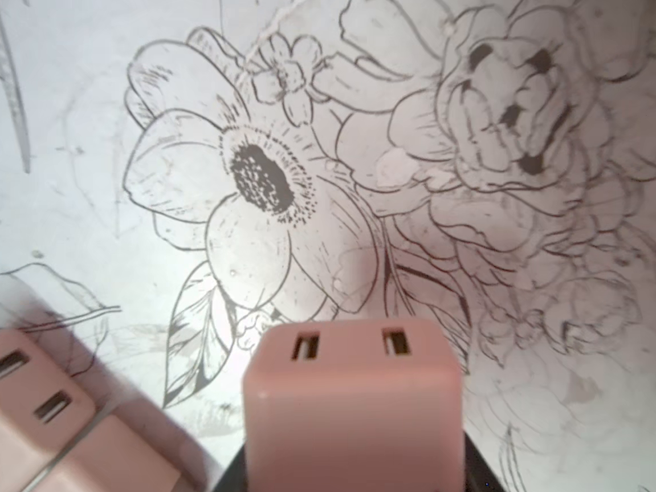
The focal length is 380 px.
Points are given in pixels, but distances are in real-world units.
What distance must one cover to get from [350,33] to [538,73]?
0.059 meters

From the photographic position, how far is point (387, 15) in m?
0.113

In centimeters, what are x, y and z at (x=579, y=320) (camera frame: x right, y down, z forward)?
(8.7, 2.4, 12.6)

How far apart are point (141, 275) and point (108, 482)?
5.9 cm

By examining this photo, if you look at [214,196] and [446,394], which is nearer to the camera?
[446,394]

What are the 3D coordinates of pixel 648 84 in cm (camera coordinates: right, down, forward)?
(10.0, -4.7, 11.0)

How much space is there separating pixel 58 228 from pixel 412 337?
0.119 m

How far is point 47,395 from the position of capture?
0.130m

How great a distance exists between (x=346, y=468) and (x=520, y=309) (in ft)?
0.283

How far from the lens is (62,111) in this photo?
125mm

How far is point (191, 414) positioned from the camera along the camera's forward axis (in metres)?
0.142

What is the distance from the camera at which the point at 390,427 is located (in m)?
0.069

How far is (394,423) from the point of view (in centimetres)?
6.8

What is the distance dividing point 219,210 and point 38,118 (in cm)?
6.0

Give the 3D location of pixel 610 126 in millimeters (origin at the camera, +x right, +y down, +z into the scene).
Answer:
(90, -35, 114)

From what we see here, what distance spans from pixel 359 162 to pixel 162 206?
0.065 metres

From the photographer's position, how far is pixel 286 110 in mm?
120

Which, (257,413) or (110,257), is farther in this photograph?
(110,257)

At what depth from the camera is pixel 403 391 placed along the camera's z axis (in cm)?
6.8

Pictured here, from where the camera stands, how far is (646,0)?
10.6 centimetres

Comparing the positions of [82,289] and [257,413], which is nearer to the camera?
[257,413]
